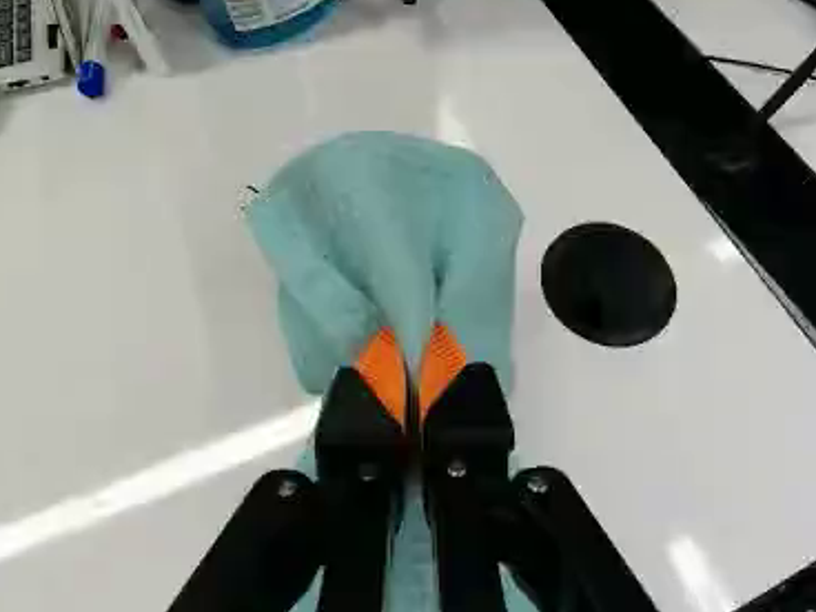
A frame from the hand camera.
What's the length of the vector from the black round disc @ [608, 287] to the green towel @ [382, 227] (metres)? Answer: Approx. 0.213m
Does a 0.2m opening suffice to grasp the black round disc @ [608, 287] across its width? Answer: Yes
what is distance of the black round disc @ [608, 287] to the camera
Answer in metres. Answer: Approx. 0.355m
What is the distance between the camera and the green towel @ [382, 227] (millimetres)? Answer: Approx. 198mm
